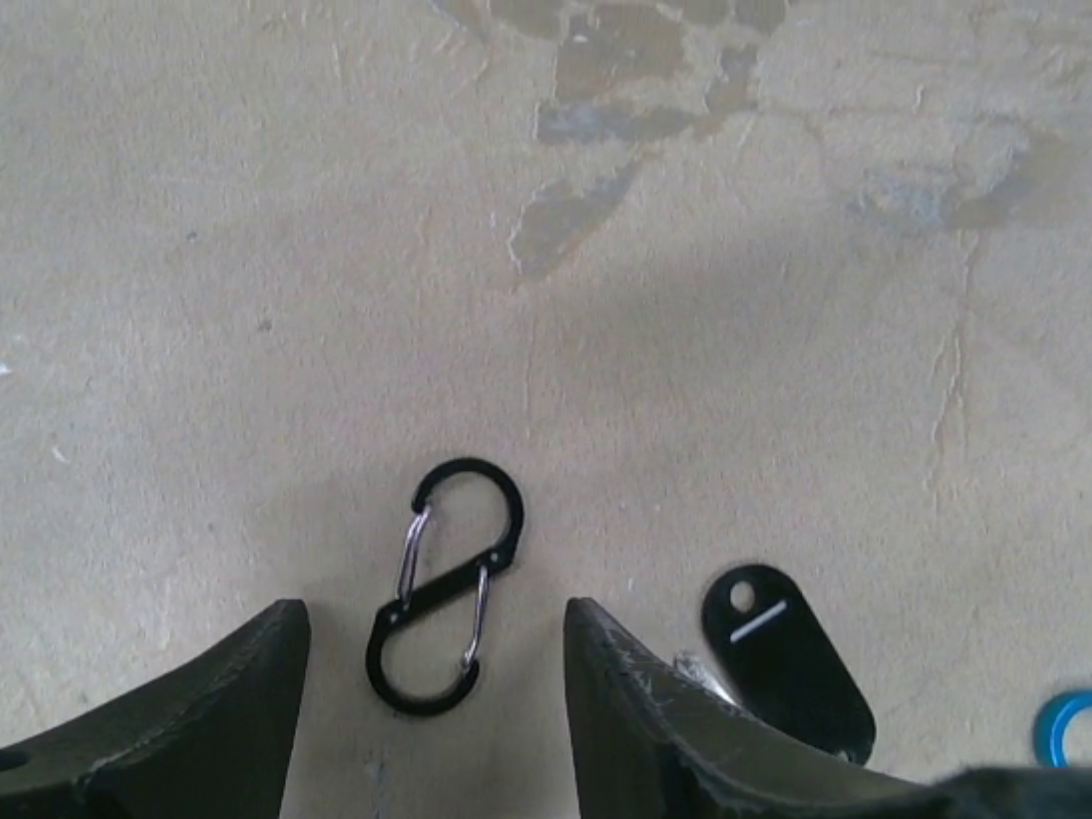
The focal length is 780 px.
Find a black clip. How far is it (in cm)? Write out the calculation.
Position in the image: (444, 586)
Opposite edges: (406, 714), (482, 460)
Span in pixels = sqrt((482 - 406)^2 + (714 - 460)^2) = 265 px
True span ≈ 5.3 cm
Depth = focal length * true span / span in pixels = 780 * 5.3 / 265 = 15.6 cm
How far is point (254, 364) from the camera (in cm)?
15.3
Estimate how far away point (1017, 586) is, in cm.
16.9
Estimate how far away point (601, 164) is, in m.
0.16
